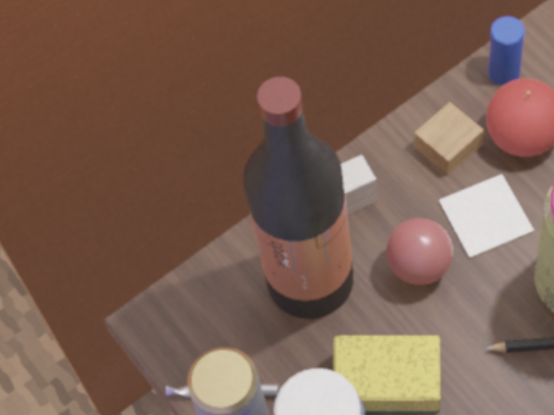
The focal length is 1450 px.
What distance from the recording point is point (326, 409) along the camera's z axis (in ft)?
3.56

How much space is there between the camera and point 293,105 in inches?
39.08

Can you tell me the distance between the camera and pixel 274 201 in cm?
107.3

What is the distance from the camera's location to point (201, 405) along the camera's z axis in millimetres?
1078

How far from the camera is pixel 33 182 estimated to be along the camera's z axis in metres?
1.62

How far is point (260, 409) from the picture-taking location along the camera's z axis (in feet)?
3.66
